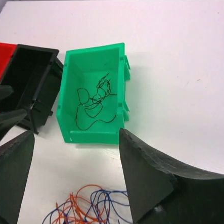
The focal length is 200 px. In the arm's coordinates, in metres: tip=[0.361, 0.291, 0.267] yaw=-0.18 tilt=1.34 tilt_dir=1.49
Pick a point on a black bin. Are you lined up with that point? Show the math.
Black bin: pixel (29, 79)
Where the gripper would land if it went straight down: (130, 174)
Offset right in the picture: about -0.229 m
Offset up in the picture: about 0.243 m
Picture right, in the arm's axes = (cos(yaw), sin(yaw)) = (cos(-0.18), sin(-0.18)) = (0.984, -0.179)
Picture up, in the arm's axes = (-sin(yaw), cos(yaw)) = (0.179, 0.984)
Move = offset right * picture right + offset up * picture up = -0.229 * (0.984, -0.179) + 0.243 * (0.179, 0.984) = (-0.182, 0.280) m
New position = tip + move = (0.361, 0.291) + (-0.182, 0.280) = (0.179, 0.571) m
Length of the move = sqrt((-0.182)^2 + 0.280^2) = 0.334 m
Lined up (within 0.02 m)? 0.334 >= 0.02, so no
